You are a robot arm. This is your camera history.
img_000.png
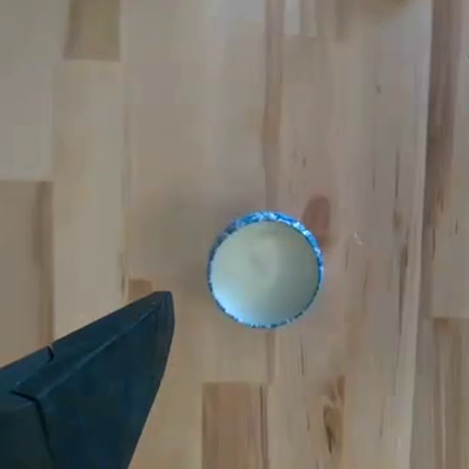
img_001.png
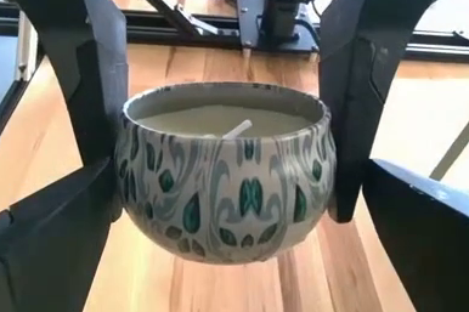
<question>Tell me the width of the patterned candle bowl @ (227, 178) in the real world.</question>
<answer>2.2 in.</answer>
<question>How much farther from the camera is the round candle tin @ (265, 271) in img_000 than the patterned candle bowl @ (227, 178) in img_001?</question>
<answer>5.6 in.</answer>
